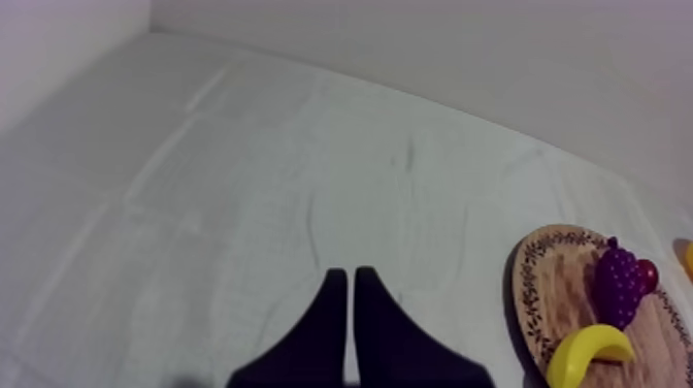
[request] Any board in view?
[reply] Yes.
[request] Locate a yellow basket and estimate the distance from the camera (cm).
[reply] Not in this picture.
